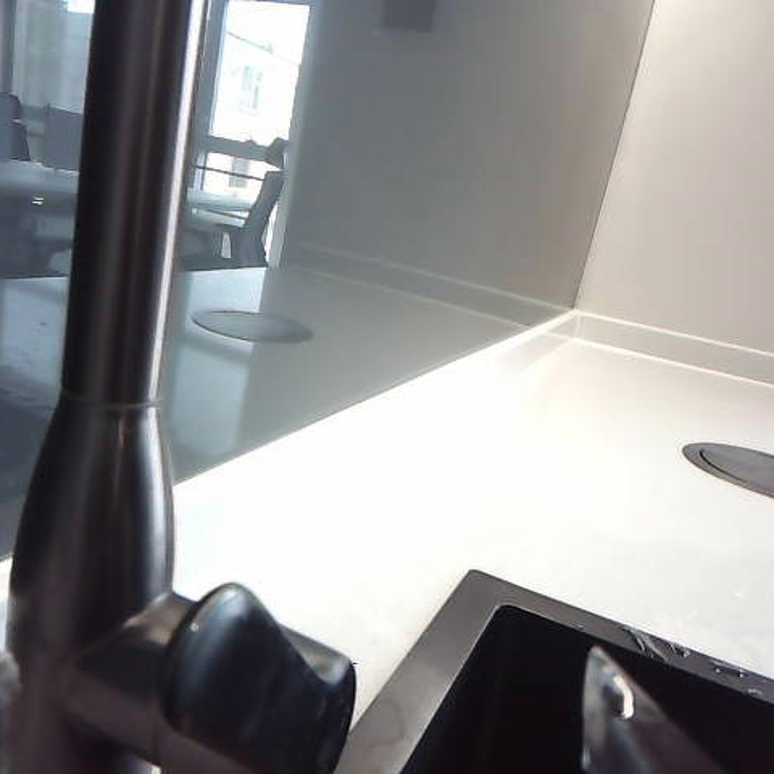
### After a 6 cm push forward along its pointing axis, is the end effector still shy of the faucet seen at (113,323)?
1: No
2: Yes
2

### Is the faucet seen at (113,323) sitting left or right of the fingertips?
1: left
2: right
1

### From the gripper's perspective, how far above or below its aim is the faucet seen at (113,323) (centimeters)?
0.9 cm up

